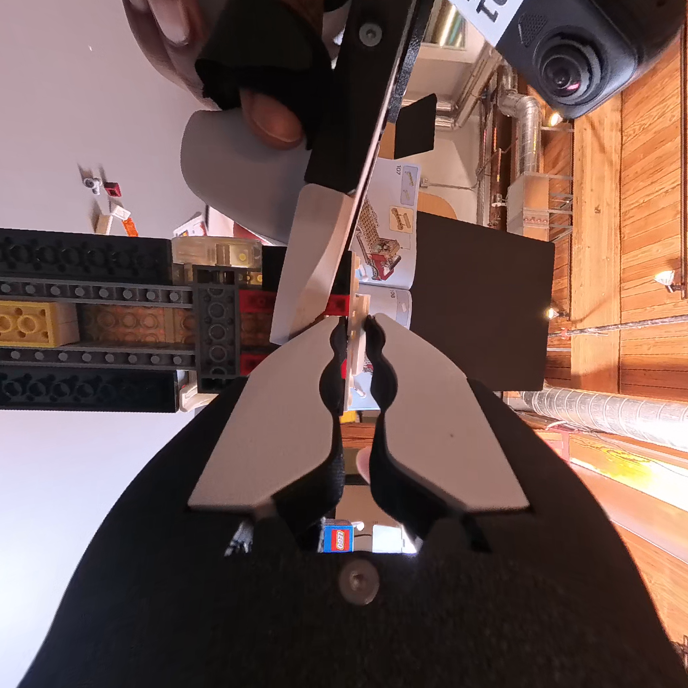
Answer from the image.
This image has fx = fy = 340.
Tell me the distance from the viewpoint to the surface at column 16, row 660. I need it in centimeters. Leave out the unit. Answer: 20.5
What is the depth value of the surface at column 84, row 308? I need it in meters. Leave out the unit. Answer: 0.138
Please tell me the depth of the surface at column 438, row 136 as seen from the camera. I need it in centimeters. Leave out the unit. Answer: 489.1
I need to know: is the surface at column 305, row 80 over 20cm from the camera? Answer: No.
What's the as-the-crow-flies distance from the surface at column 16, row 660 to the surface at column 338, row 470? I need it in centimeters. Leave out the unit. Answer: 27.6
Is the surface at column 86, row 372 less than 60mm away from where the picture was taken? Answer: No.
